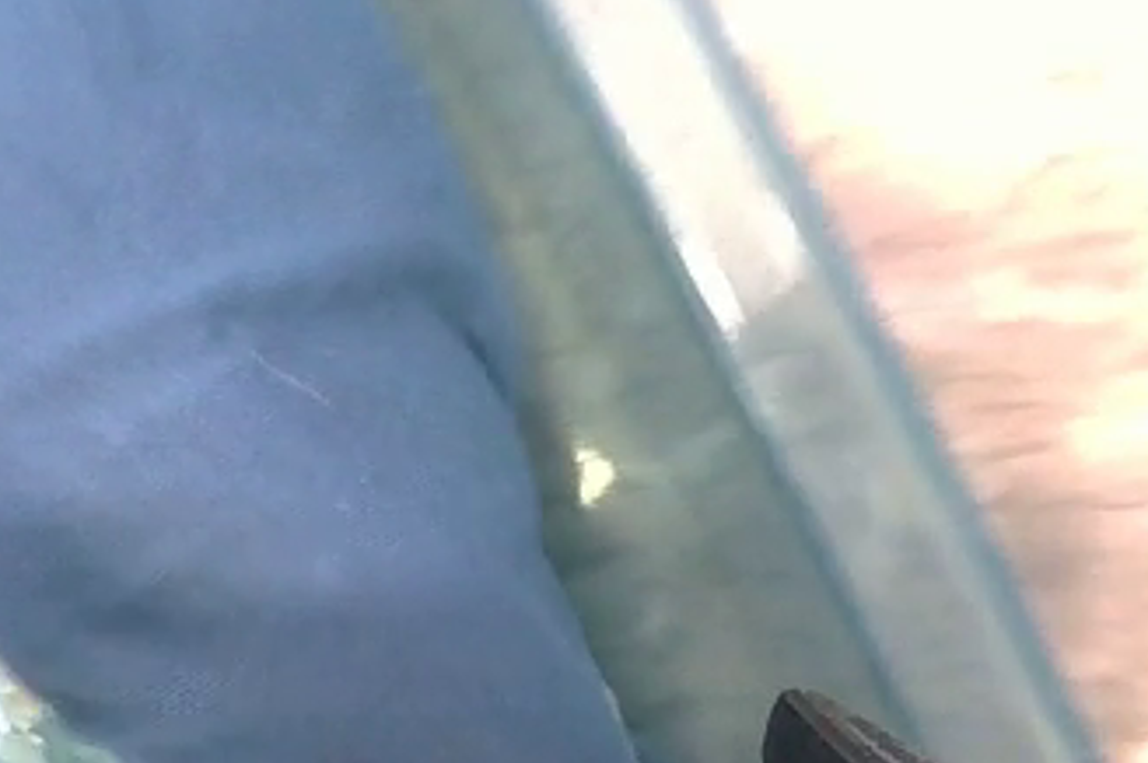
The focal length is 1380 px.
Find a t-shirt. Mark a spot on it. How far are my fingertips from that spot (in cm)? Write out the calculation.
Where the fingertips would meet: pixel (371, 718), depth ≈ 14.9 cm
T-shirt: pixel (257, 516), depth ≈ 15.0 cm
Forward = object depth − fingertip depth = 15.0 − 14.9 = 0.1 cm
Right of the fingertips ≈ -1.3 cm
Down from the fingertips ≈ -2.2 cm
Distance = √(forward² + right² + down²) = √(0.1² + (-1.3)² + (-2.2)²) = 2.6 cm
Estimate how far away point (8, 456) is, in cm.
14.9
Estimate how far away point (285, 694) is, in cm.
15.1
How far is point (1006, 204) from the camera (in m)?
0.18
